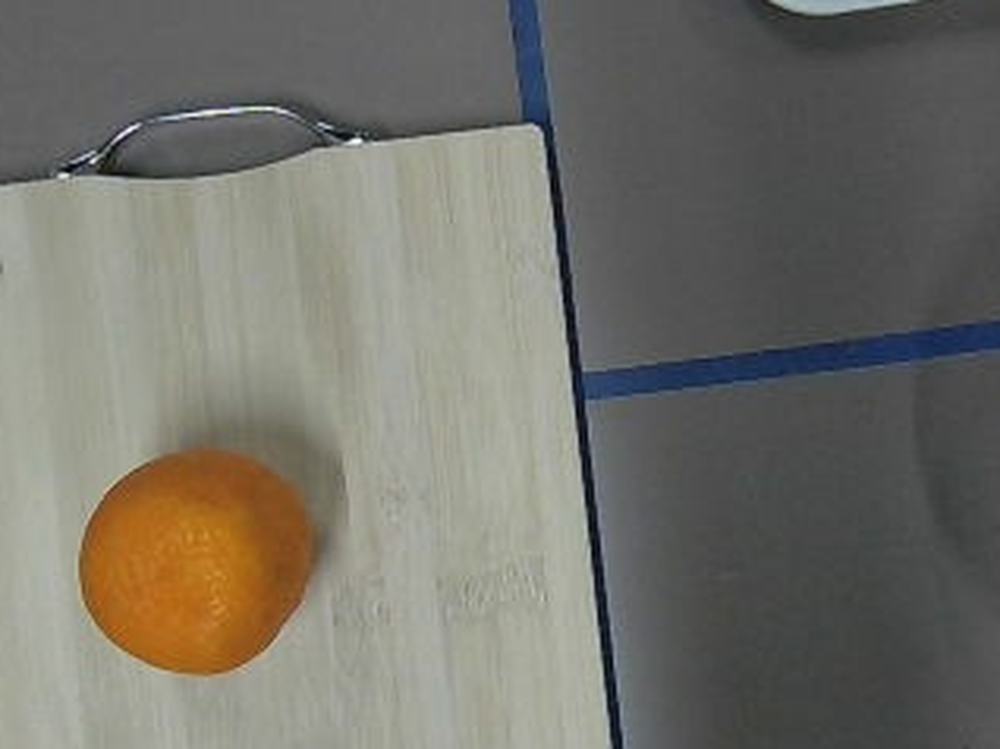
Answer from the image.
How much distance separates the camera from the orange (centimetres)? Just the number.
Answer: 45.3
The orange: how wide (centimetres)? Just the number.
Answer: 7.0
